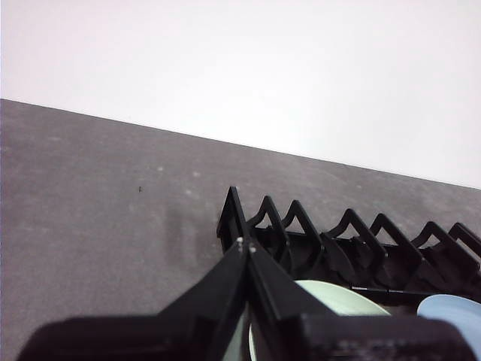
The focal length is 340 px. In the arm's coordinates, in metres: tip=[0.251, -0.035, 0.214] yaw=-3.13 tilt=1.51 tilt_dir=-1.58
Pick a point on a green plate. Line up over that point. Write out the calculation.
Green plate: at (338, 300)
Where the gripper would land: below the picture
Gap right in the picture: about 0.164 m
Gap up in the picture: about 0.203 m
Picture right, in the arm's axes = (cos(yaw), sin(yaw)) = (cos(-3.13), sin(-3.13)) = (-1.000, -0.012)
Picture up, in the arm's axes = (-sin(yaw), cos(yaw)) = (0.012, -1.000)
Move = gap right * picture right + gap up * picture up = 0.164 * (-1.000, -0.012) + 0.203 * (0.012, -1.000) = (-0.162, -0.205) m
Target = tip + move = (0.251, -0.035) + (-0.162, -0.205) = (0.089, -0.240) m
Distance to move = sqrt((-0.162)^2 + (-0.205)^2) = 0.261 m
Already lined up (within 0.02 m)? 0.261 >= 0.02, so no
